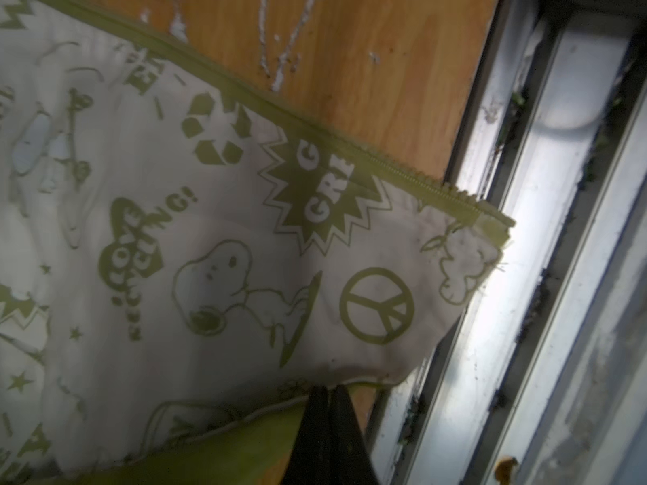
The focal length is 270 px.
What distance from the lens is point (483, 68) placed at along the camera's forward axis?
98 millimetres

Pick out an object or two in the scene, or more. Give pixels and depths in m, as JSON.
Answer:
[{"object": "metal rail", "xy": [514, 294], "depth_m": 0.103}, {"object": "zipper", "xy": [388, 164], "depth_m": 0.104}]

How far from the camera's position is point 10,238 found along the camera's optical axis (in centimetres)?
13.7

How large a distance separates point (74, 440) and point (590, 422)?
0.674 ft

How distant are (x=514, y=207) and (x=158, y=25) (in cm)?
16.2

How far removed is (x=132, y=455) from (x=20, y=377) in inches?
3.31

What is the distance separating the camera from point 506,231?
97 mm

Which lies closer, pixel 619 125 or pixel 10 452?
pixel 619 125

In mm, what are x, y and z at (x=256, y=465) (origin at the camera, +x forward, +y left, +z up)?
(104, 26, -80)

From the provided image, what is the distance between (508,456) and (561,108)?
12.7cm

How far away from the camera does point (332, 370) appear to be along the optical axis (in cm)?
11.0

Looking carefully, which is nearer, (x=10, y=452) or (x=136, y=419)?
(x=136, y=419)

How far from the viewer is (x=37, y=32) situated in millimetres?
126

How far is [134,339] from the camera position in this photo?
10.7 cm

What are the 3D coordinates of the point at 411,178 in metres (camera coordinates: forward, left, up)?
(0.103, -0.034, 0.023)

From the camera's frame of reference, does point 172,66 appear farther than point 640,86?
Yes

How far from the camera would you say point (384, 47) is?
0.341 feet

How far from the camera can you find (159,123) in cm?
11.3
